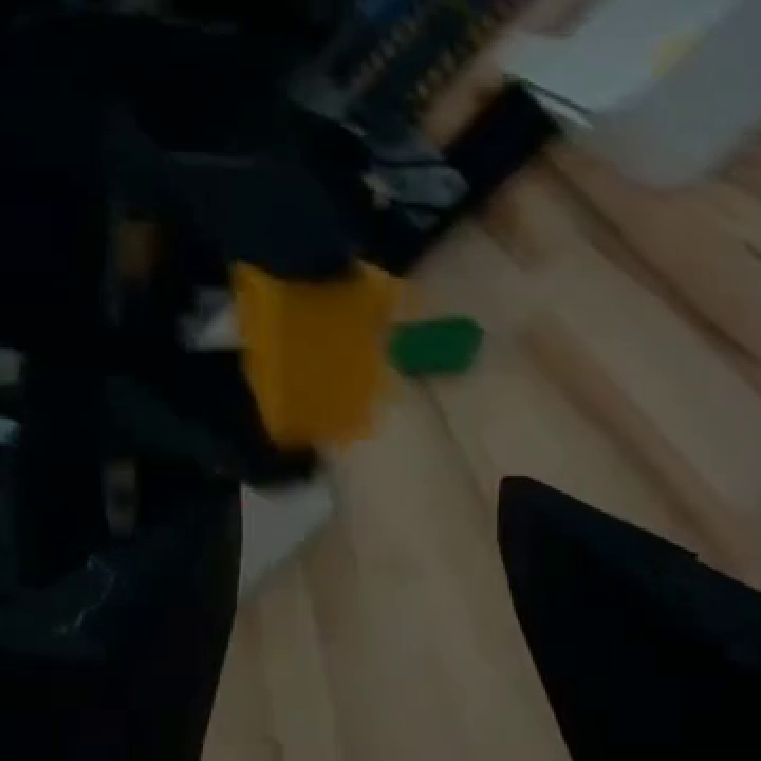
> Would the yellow block at <311, 324> need a longer hook than the green block at <434, 347> to pull it in to the camera?
no
> With view-space z negative in front of the camera, would the green block at <434, 347> or the yellow block at <311, 324> have a z of greater magnitude? Answer the yellow block at <311, 324> or the green block at <434, 347>.
the green block
> If I drag the yellow block at <311, 324> straight toward the green block at <434, 347>, which way does it move in the image, left or right?
right
> An arrow in the image starts at the yellow block at <311, 324> and ends at the green block at <434, 347>. Ignoring vertical movement, which way does it point, right or left?
right
